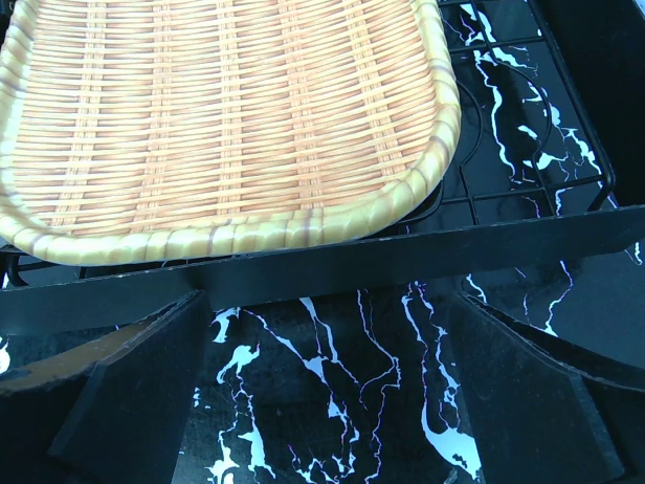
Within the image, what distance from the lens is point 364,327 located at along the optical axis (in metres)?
0.191

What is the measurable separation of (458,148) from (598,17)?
3.35 inches

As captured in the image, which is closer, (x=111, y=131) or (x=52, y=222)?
(x=52, y=222)

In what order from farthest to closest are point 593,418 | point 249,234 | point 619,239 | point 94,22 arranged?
point 94,22
point 619,239
point 249,234
point 593,418

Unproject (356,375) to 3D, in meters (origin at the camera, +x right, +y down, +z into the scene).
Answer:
(0.015, 0.060, 0.183)

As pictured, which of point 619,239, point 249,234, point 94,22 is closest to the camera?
point 249,234

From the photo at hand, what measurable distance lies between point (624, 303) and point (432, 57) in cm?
14.5

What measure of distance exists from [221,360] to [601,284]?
184 millimetres

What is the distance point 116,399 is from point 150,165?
108 mm

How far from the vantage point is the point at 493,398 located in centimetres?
10.6

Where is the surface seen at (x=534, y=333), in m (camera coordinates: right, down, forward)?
(0.053, 0.023, 0.101)

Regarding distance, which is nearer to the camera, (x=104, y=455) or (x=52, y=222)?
(x=104, y=455)

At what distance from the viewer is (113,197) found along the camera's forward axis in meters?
0.161

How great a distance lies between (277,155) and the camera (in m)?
0.166

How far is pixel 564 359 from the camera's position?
8.3 cm

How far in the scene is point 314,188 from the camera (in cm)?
15.7

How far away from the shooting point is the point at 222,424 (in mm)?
178

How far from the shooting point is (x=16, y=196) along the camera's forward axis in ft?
0.515

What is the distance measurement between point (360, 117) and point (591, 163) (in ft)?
0.457

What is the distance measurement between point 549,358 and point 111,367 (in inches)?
3.57

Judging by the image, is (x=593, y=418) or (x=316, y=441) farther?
(x=316, y=441)

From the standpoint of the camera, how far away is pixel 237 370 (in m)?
0.186

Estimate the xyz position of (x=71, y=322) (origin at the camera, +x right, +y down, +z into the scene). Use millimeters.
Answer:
(-103, 33, 169)
